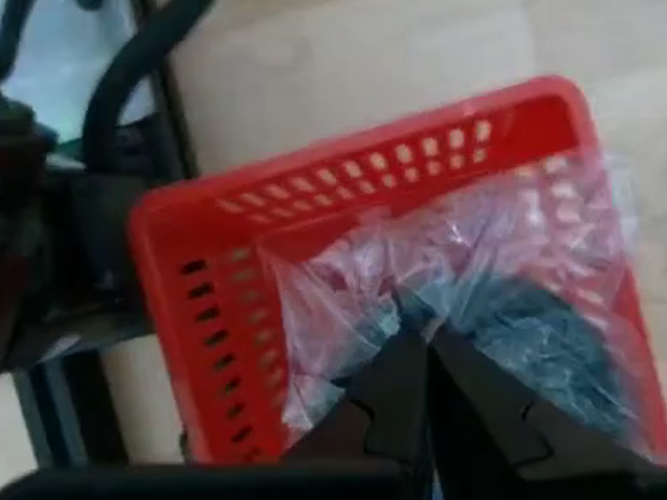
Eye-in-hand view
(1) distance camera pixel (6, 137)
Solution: Pixel (6, 137) sits about 3.0 in away.
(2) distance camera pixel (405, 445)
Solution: Pixel (405, 445) sits about 2.4 in away.
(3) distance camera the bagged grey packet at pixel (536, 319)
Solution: The bagged grey packet at pixel (536, 319) sits about 4.7 in away.
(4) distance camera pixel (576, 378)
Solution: Pixel (576, 378) sits about 4.4 in away.
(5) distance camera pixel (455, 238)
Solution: Pixel (455, 238) sits about 5.1 in away.
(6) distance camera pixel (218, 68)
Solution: Pixel (218, 68) sits about 7.8 in away.
